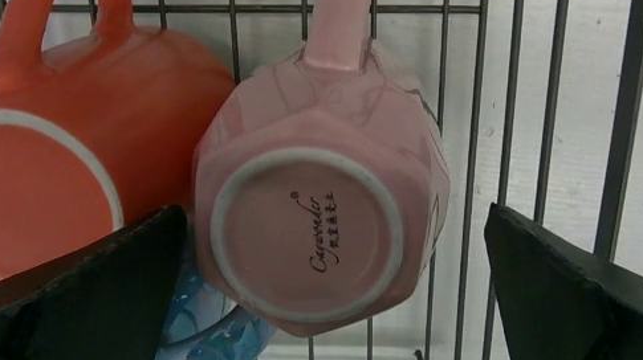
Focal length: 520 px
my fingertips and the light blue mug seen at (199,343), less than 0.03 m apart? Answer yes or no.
No
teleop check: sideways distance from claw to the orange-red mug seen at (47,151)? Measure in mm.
Left by 71 mm
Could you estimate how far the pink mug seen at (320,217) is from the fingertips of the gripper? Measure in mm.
25 mm
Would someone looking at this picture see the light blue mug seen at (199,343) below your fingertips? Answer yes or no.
Yes
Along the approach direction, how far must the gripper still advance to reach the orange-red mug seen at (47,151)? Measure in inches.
0.3 in
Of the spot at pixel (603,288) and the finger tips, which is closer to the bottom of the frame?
The spot at pixel (603,288)
